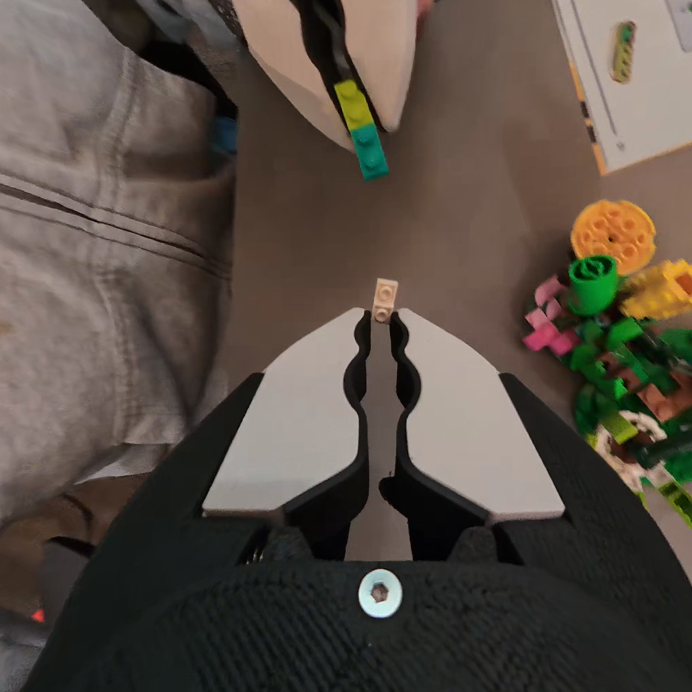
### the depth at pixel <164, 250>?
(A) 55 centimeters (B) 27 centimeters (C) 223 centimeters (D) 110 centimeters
B

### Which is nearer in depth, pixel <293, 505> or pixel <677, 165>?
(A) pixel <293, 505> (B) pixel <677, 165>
A

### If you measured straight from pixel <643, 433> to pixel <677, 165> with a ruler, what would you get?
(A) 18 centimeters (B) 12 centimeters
B

